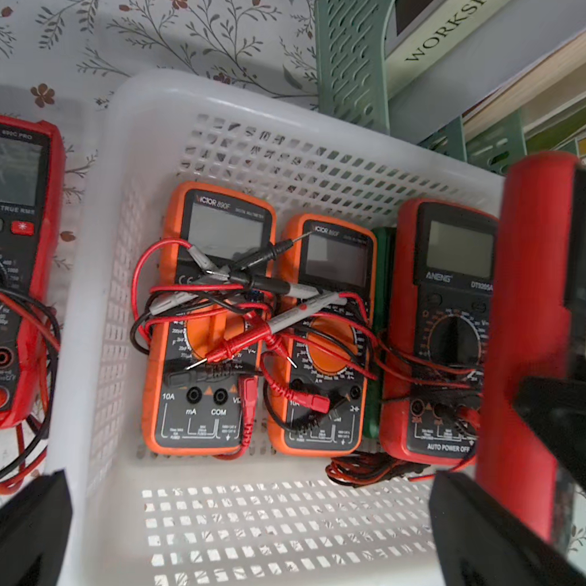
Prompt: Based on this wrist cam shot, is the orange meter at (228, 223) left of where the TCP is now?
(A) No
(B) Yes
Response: B

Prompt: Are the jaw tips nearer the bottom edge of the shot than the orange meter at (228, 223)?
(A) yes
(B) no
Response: A

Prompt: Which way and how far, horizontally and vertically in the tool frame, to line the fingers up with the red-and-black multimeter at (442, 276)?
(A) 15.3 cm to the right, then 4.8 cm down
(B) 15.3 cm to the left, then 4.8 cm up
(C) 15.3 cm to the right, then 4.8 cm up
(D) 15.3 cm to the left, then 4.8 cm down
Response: A

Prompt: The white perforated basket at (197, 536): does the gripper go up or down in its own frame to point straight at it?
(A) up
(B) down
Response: B

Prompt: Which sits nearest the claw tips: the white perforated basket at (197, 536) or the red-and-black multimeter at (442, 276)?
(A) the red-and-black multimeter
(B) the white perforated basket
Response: B

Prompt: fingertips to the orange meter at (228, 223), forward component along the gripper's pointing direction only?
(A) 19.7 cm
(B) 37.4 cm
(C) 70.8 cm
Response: A

